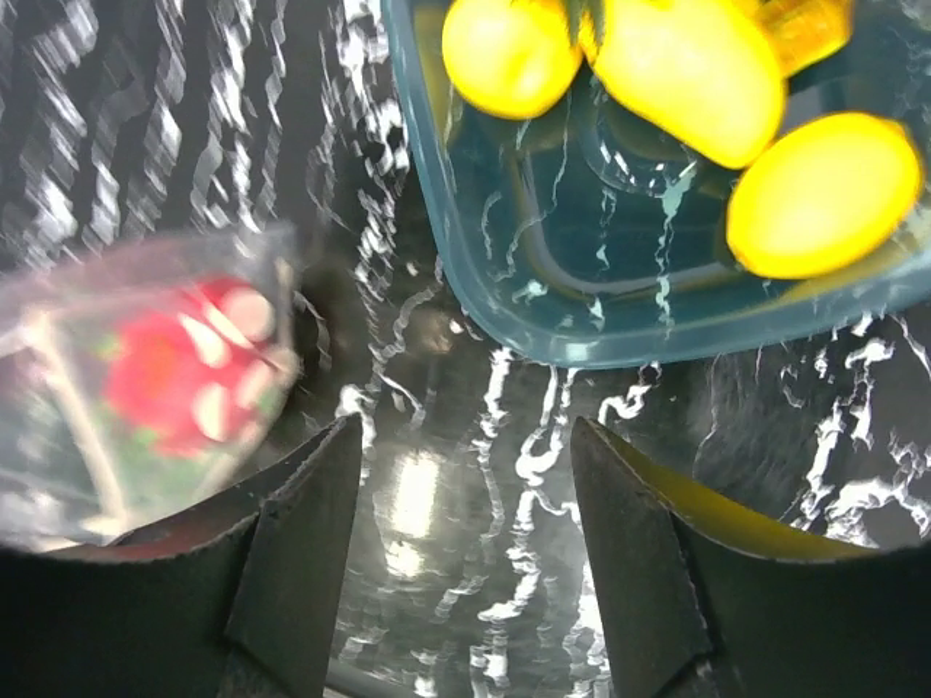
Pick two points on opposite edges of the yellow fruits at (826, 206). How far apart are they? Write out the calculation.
True size ≈ 6.8 cm
Edge pixels: (790, 133), (854, 262)
Size in pixels = sqrt((854 - 790)^2 + (262 - 133)^2) = 144 px
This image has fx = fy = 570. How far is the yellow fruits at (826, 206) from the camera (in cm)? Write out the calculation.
Distance from the camera = focal length * true size / size in pixels = 570 * 6.8 / 144 = 26.9 cm
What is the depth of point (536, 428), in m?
0.361
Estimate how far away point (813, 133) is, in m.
0.262
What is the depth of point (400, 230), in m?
0.381
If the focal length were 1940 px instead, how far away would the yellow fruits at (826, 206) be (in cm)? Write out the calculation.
Distance from the camera = focal length * true size / size in pixels = 1940 * 6.8 / 144 = 91.6 cm
